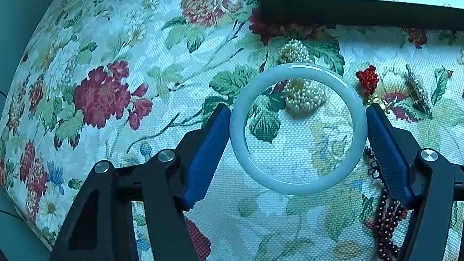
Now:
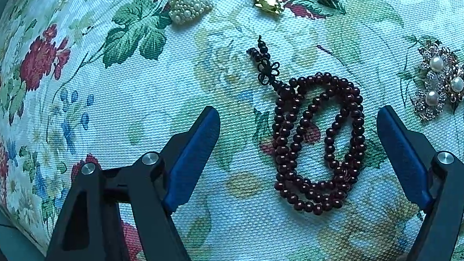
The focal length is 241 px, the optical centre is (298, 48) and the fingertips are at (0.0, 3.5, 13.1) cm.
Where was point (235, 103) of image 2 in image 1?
[348, 190]
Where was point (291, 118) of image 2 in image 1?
[392, 204]
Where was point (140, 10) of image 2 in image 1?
[245, 84]
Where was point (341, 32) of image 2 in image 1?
[428, 134]
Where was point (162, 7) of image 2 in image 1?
[272, 87]
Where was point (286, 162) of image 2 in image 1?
[387, 236]
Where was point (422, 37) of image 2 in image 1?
out of view
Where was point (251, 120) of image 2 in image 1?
[359, 203]
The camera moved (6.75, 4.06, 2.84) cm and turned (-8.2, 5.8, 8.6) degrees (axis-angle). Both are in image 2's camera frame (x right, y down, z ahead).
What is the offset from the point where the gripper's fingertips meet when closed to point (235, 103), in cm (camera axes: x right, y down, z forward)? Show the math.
Match in image 1: (348, 190)
Lens distortion: too large to triangulate
Estimated depth ≈ 13.1 cm
Right of the camera ≈ -3.6 cm
Down from the camera ≈ 3.2 cm
From the fingertips = (right, down, depth) − fingertips = (-3.6, 3.2, 13.1) − (0.0, 3.5, 13.1) = (-3.6, -0.3, 0.0) cm
Would the fingertips close on that exact spot? maybe
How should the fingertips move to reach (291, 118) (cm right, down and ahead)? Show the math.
Match in image 1: (392, 204)
Lens distortion: too large to triangulate
Estimated depth ≈ 12.3 cm
Right of the camera = (x − centre x) × depth / focal length = (291 − 298) × 12.3 / 241 = -0.4 cm
Down from the camera = (y − centre y) × depth / focal length = (118 − 48) × 12.3 / 241 = 3.6 cm
From the fingertips = (right, down, depth) − fingertips = (-0.4, 3.6, 12.3) − (0.0, 3.5, 13.1) = (-0.4, 0.1, -0.8) cm
Would the fingertips close on that exact spot? yes
